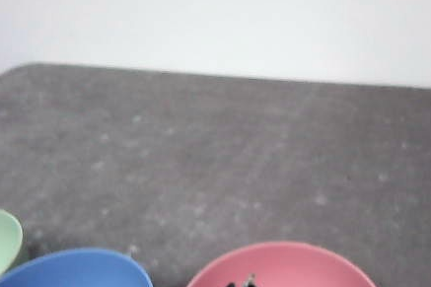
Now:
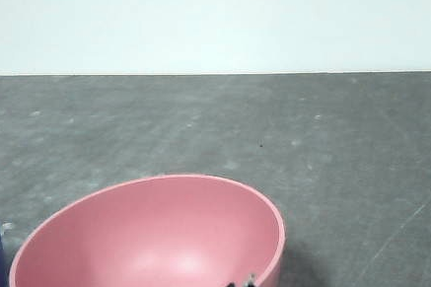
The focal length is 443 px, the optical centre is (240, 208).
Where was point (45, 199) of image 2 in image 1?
[161, 223]
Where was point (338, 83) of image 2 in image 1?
[425, 102]
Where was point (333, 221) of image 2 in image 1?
[419, 276]
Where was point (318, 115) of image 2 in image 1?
[404, 144]
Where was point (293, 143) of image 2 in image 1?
[380, 178]
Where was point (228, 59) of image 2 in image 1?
[314, 67]
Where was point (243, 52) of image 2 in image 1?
[330, 62]
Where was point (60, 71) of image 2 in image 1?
[152, 67]
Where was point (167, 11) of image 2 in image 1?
[259, 18]
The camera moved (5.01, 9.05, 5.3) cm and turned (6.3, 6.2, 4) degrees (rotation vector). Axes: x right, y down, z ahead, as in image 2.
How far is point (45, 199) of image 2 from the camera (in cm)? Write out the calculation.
In image 1: (161, 223)
Lens distortion: small
With the camera's turn undone = (161, 223) rotated by (-6.3, -6.2, -4) degrees = (112, 281)
Shift in y = 281 - 199 = 82 px
Pixels from centre = 281 - 208 = 73 px
Depth = (focal length × move down - pixels from centre × move ahead) / shift = (443 × 9.05 - 73 × 5.3) / 82 = (4009.15 - 386.9) / 82 = 3622.25 / 82 = 44.2 cm
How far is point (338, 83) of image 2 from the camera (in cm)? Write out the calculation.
In image 1: (425, 102)
Lens distortion: small
With the camera's turn undone = (425, 102) rotated by (-6.3, -6.2, -4) degrees = (362, 145)
Shift in y = 145 - 83 = 62 px
Pixels from centre = 145 - 208 = -63 px
Depth = (focal length × move down - pixels from centre × move ahead) / shift = (443 × 9.05 - (-63) × 5.3) / 62 = (4009.15 - (-333.9)) / 62 = 4343.05 / 62 = 70.0 cm
